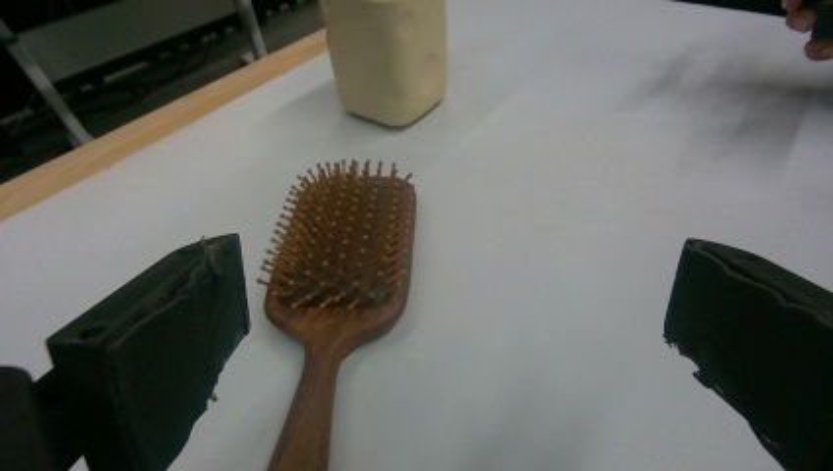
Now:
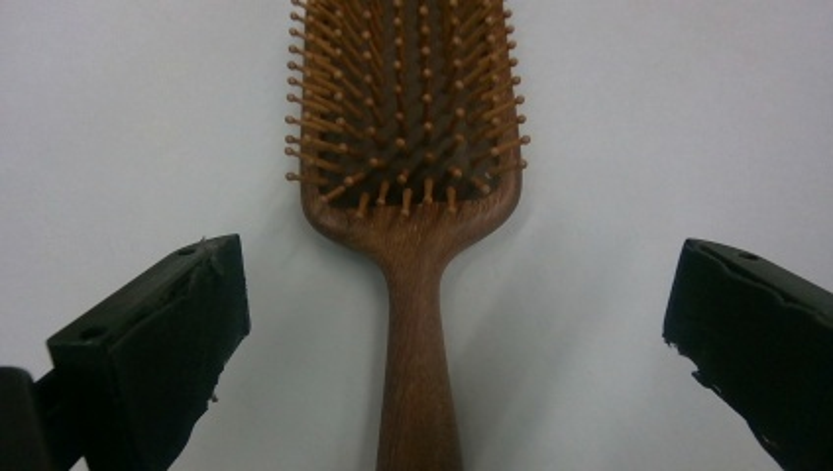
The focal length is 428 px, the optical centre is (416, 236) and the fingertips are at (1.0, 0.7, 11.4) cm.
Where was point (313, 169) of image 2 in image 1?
[276, 281]
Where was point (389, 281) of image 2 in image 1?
[306, 353]
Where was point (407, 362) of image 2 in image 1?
[303, 404]
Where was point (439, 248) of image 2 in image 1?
[343, 336]
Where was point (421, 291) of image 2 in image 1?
[325, 360]
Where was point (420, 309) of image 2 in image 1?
[321, 371]
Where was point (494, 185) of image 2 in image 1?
[386, 300]
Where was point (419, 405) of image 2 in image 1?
[304, 432]
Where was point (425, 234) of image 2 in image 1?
[336, 326]
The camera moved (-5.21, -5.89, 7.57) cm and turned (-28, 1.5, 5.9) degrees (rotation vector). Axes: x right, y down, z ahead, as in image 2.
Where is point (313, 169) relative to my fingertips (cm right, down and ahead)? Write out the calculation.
Same point in image 1: (276, 281)
Lens distortion: small
Corrected for the turn = (276, 281) rotated by (28, -1.5, -5.9) degrees = (248, 80)
Shift in y = 80 - 169 = -89 px
Pixels from centre = 80 - 236 = -156 px
Depth = (focal length * move down - pixels from centre * move ahead) / shift = (428 * (-5.89) - (-156) * 7.57) / (-89) = (-2520.92 - (-1180.92)) / (-89) = -1340 / (-89) = 15.1 cm
Right of the camera = (x - centre x) * depth / focal length = (313 - 416) * 15.1 / 428 = -3.6 cm
Down from the camera = (y - centre y) * depth / focal length = (169 - 236) * 15.1 / 428 = -2.4 cm
From the fingertips = (right, down, depth) - fingertips = (-3.6, -2.4, 15.1) - (1.0, 0.7, 11.4) = (-4.6, -3.1, 3.7) cm
Would the fingertips close on that exact spot? no
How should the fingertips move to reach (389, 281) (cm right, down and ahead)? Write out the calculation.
Same point in image 1: (306, 353)
Lens distortion: small
Corrected for the turn = (306, 353) rotated by (28, -1.5, -5.9) degrees = (297, 151)
Shift in y = 151 - 281 = -130 px
Pixels from centre = 151 - 236 = -85 px
Depth = (focal length * move down - pixels from centre * move ahead) / shift = (428 * (-5.89) - (-85) * 7.57) / (-130) = (-2520.92 - (-643.45)) / (-130) = -1877.47 / (-130) = 14.4 cm
Right of the camera = (x - centre x) * depth / focal length = (389 - 416) * 14.4 / 428 = -0.9 cm
Down from the camera = (y - centre y) * depth / focal length = (281 - 236) * 14.4 / 428 = 1.5 cm
From the fingertips = (right, down, depth) - fingertips = (-0.9, 1.5, 14.4) - (1.0, 0.7, 11.4) = (-1.9, 0.8, 3.0) cm
Would the fingertips close on that exact spot? no
